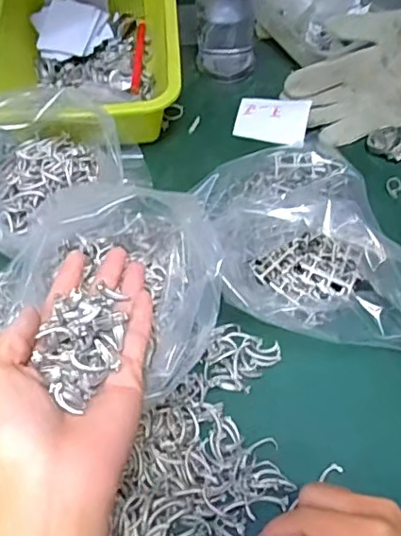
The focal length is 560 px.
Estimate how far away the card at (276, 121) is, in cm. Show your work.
Endpoints: (234, 120), (307, 123)
Physical size: about 7.8 cm
Apparent size = sqrt((307 - 234)^2 + (123 - 120)^2) = 73 px
Depth = focal length * physical size / apparent size = 560 * 7.8 / 73 = 59.8 cm
